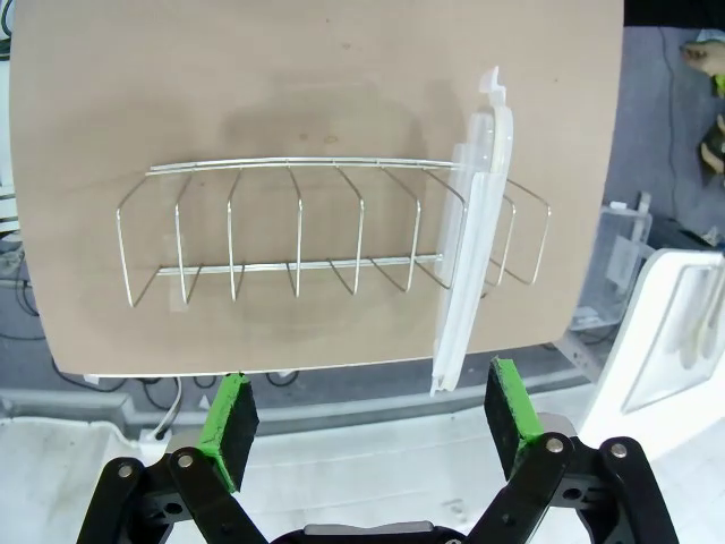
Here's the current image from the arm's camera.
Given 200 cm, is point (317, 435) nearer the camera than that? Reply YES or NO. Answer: YES.
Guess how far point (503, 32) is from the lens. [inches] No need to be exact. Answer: 12 in.
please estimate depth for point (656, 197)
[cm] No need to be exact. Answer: 159 cm.
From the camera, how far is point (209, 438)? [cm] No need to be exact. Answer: 10 cm.
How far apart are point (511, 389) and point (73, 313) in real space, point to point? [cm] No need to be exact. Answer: 38 cm.
